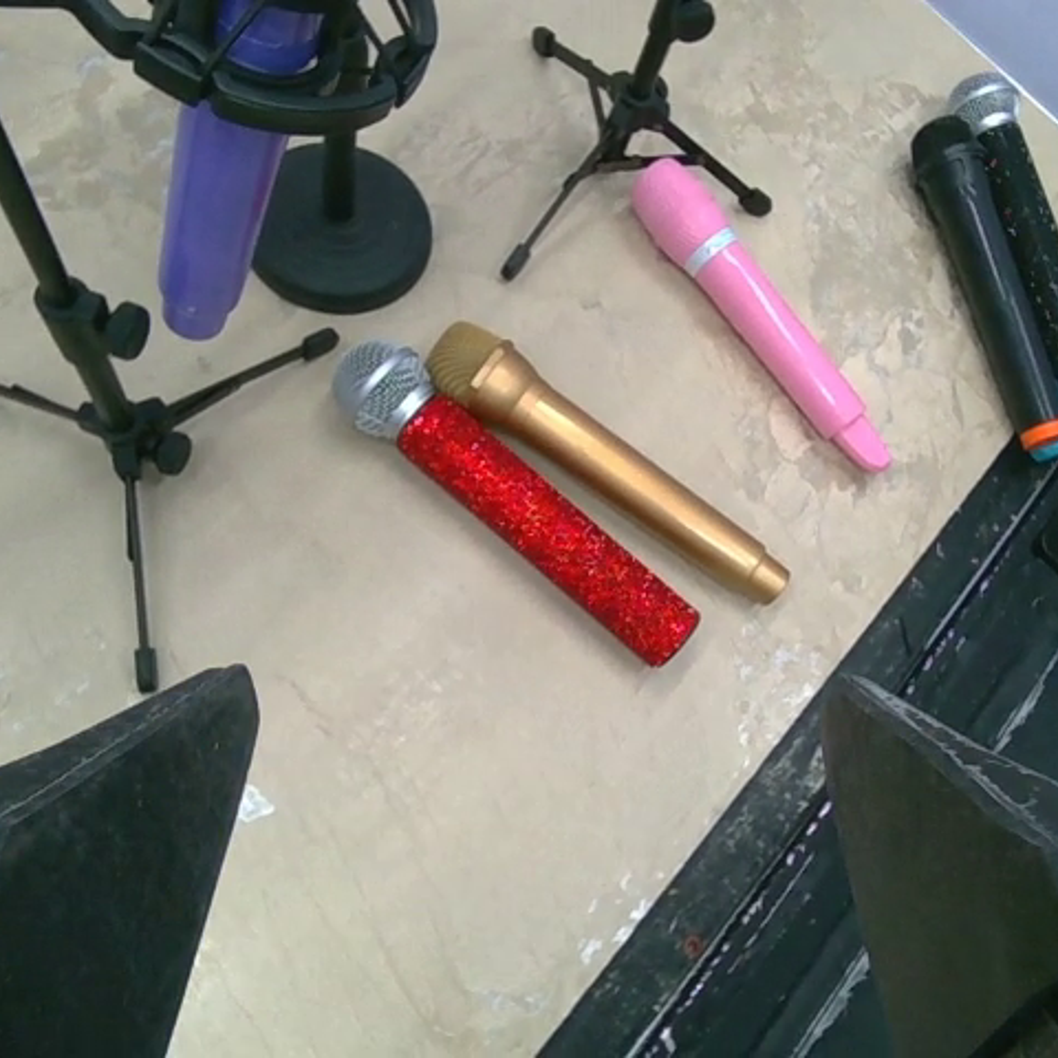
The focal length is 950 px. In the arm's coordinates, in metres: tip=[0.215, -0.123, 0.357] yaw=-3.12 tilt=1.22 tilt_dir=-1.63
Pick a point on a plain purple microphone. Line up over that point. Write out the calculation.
Plain purple microphone: pixel (223, 170)
Where the gripper would land: (405, 836)
Offset right in the picture ≈ -0.085 m
Offset up in the picture ≈ 0.187 m
Picture right, in the arm's axes = (cos(yaw), sin(yaw)) = (cos(-3.12), sin(-3.12)) = (-1.000, -0.022)
Picture up, in the arm's axes = (-sin(yaw), cos(yaw)) = (0.022, -1.000)
Move = offset right × picture right + offset up × picture up = -0.085 × (-1.000, -0.022) + 0.187 × (0.022, -1.000) = (0.089, -0.185) m
Goal = tip + move = (0.215, -0.123) + (0.089, -0.185) = (0.304, -0.308) m
Length of the move = √(0.089² + (-0.185)²) = 0.205 m
Already lined up (within 0.02 m)? 0.205 ≥ 0.02, so no
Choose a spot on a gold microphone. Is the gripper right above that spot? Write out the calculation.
Gold microphone: pixel (483, 373)
Where the gripper would land: (405, 836)
Offset right in the picture ≈ 0.021 m
Offset up in the picture ≈ 0.232 m
Picture right, in the arm's axes = (cos(yaw), sin(yaw)) = (cos(-3.12), sin(-3.12)) = (-1.000, -0.022)
Picture up, in the arm's axes = (-sin(yaw), cos(yaw)) = (0.022, -1.000)
Move = offset right × picture right + offset up × picture up = 0.021 × (-1.000, -0.022) + 0.232 × (0.022, -1.000) = (-0.016, -0.232) m
Goal = tip + move = (0.215, -0.123) + (-0.016, -0.232) = (0.199, -0.355) m
Length of the move = √((-0.016)² + (-0.232)²) = 0.233 m
Lined up (within 0.02 m)? 0.233 ≥ 0.02, so no
